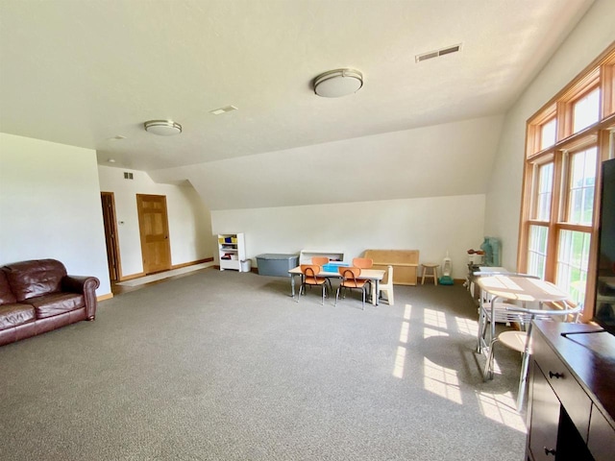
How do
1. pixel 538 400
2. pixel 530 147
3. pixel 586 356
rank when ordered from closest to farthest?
pixel 586 356 → pixel 538 400 → pixel 530 147

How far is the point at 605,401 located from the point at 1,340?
518 cm

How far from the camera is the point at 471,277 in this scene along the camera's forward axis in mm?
4543

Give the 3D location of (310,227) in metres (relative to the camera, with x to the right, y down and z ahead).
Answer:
(0.09, -0.09, 6.62)

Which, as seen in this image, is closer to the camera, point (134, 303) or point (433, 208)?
point (134, 303)

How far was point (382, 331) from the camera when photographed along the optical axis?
3309mm

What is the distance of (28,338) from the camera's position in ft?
11.0

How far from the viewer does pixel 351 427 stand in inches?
72.0

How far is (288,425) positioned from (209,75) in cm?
294

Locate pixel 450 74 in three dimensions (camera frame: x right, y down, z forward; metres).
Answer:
(1.38, -1.51, 2.50)

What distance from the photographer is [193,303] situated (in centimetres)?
457

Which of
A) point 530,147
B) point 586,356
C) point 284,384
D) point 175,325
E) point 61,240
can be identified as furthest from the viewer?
point 61,240

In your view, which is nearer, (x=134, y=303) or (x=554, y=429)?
(x=554, y=429)

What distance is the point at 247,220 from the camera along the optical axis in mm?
7324

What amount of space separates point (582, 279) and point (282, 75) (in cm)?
313

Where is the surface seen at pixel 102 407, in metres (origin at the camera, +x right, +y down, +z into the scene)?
(-1.67, 1.44, 2.11)

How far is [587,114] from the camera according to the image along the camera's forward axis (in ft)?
7.09

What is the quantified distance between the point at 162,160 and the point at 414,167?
5.18 meters

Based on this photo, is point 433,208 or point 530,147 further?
point 433,208

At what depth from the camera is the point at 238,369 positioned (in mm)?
2586

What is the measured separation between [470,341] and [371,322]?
1166mm

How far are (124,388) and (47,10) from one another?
9.36 ft

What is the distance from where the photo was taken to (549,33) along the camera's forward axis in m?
2.02
